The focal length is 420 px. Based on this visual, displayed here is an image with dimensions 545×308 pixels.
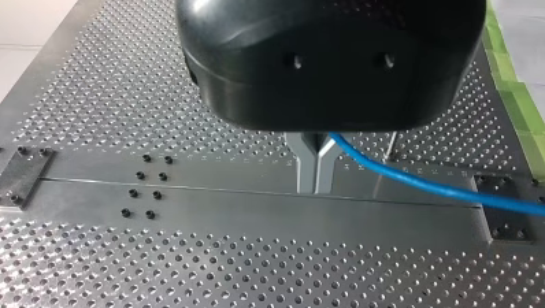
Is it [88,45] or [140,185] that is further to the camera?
[88,45]

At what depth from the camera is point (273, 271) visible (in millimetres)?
473

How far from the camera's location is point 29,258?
483 mm

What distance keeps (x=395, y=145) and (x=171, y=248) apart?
0.323m

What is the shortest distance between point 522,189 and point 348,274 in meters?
0.274

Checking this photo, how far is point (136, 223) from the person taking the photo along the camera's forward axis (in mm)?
512

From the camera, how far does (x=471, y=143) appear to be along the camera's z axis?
0.602 metres

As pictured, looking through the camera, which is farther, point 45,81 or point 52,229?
point 45,81

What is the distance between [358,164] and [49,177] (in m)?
0.414

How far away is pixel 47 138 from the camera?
1.992 ft

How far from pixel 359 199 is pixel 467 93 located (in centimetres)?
29.3

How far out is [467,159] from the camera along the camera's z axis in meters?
0.581

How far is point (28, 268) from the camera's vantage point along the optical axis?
1.552 ft

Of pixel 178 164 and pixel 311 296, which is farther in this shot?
pixel 178 164

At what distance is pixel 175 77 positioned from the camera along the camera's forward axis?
0.703 metres

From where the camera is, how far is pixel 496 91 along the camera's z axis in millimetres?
679

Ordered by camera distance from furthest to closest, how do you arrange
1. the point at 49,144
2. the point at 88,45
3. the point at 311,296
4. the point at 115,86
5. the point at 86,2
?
the point at 86,2 > the point at 88,45 > the point at 115,86 > the point at 49,144 > the point at 311,296

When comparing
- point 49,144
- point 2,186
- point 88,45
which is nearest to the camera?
point 2,186

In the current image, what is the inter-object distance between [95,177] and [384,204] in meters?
0.382

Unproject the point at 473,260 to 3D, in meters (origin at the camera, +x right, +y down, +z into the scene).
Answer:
(0.234, 0.125, 0.478)

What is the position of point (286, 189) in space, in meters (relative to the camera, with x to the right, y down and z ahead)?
(0.019, 0.047, 0.547)

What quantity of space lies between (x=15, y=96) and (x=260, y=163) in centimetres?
40.9

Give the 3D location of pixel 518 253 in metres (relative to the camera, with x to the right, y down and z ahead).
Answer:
(0.291, 0.118, 0.484)
